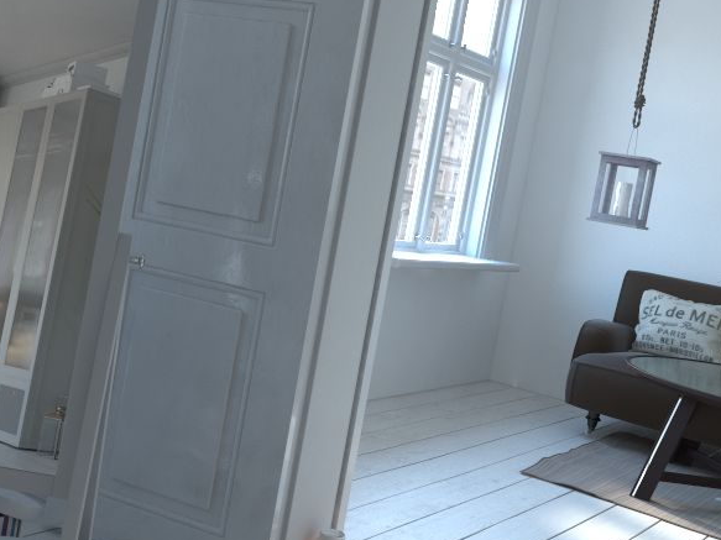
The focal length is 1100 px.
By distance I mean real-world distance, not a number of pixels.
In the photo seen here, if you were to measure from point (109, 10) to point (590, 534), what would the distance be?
2.63 metres

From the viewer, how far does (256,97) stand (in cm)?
270

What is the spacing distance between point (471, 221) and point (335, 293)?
3536 mm

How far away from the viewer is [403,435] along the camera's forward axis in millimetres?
4900

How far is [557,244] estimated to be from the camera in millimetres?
6614

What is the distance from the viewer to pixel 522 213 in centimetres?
672

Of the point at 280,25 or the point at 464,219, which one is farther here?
the point at 464,219

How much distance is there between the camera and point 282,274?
106 inches

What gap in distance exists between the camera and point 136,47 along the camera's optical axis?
85.4 inches

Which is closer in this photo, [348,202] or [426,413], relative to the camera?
[348,202]

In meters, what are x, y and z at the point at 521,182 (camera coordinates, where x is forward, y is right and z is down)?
(6.66, 0.95, -0.53)

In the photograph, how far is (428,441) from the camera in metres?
4.88

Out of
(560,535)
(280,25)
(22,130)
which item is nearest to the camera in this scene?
(22,130)

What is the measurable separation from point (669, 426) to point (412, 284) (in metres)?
1.56

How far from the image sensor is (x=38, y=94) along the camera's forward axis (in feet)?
7.08

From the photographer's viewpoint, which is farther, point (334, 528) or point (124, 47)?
point (334, 528)

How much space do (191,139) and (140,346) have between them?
1.83 feet

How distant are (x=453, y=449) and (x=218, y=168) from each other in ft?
8.02

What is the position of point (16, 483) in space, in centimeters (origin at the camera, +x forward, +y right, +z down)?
(215, -69, 43)

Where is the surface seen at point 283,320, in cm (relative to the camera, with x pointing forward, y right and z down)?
(268, -19, 12)

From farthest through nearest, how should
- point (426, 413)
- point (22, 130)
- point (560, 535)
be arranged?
1. point (426, 413)
2. point (560, 535)
3. point (22, 130)

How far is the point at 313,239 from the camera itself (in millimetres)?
2648

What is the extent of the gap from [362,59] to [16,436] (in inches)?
47.7
